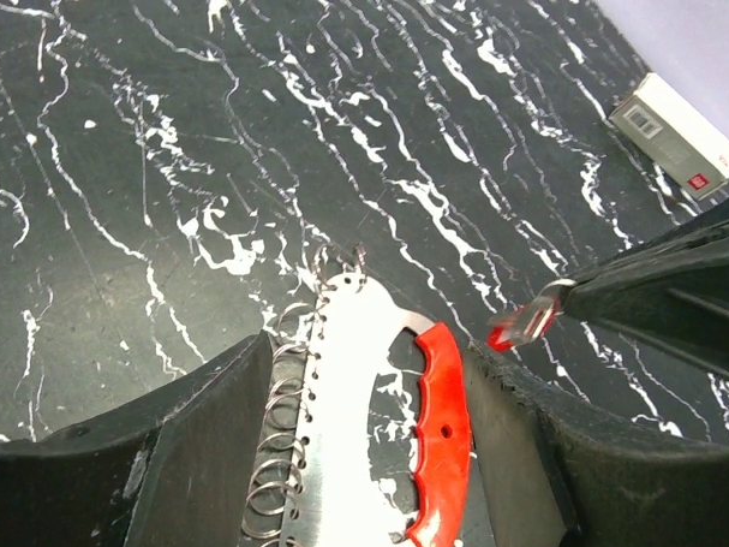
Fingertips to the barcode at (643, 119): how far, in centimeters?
Around 40.6 cm
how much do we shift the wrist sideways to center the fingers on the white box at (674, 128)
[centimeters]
Right by 26.8 cm
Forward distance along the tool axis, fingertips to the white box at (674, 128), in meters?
Around 0.295 m
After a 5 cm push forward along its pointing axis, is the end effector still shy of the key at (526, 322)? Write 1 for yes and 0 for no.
0
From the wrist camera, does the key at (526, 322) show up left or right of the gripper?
Right
